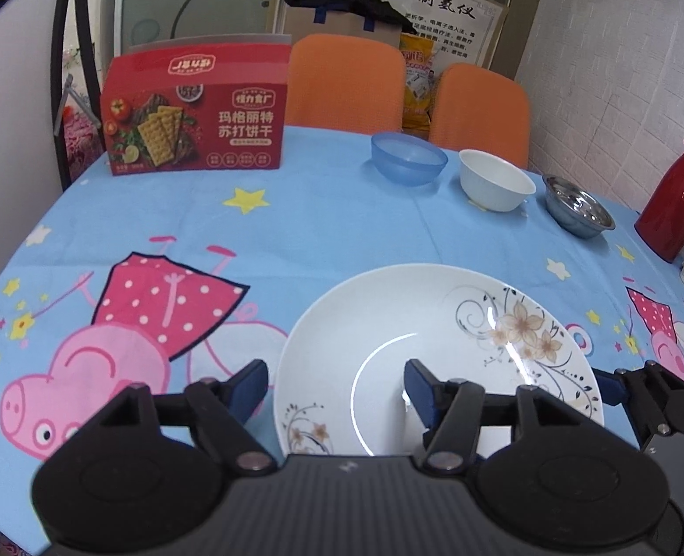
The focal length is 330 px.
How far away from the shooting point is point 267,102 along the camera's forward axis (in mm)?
319

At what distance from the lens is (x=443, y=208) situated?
376mm

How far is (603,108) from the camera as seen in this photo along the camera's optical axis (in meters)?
0.68

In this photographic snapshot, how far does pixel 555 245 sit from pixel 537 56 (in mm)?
1199

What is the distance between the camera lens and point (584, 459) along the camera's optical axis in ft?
0.16

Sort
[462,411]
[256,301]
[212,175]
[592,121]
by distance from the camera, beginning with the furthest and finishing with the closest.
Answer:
[592,121]
[212,175]
[256,301]
[462,411]

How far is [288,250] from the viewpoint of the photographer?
281mm

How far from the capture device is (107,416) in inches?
2.67

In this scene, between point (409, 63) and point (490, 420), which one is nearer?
point (490, 420)

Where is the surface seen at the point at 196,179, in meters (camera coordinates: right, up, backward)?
(-0.170, 0.115, -0.344)

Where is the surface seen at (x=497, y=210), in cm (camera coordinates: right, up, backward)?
(20.3, 9.0, -38.9)

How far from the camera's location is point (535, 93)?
3.353 ft

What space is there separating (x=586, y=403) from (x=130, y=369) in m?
0.28

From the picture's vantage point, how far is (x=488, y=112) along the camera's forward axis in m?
0.88

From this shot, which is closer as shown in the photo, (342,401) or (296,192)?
(342,401)

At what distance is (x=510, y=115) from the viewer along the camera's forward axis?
0.89 m

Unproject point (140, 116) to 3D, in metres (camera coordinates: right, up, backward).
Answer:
(-0.235, 0.188, -0.292)

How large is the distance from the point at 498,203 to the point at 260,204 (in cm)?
28.7

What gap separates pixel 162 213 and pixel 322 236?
167 mm

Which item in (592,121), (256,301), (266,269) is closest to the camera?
(256,301)

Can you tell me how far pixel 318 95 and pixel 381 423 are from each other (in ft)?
2.92

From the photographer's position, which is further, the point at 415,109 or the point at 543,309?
the point at 415,109

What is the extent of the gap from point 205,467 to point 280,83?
356 millimetres
